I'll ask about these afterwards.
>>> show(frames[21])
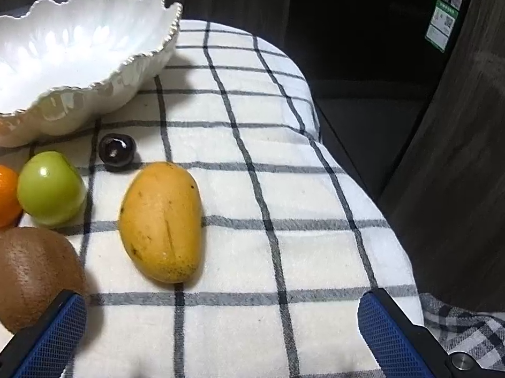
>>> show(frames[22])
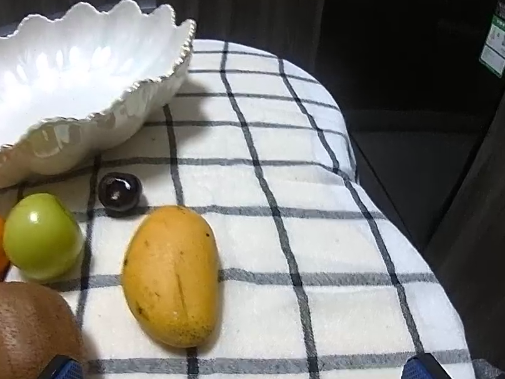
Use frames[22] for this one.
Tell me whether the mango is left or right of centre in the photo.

left

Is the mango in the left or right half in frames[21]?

left

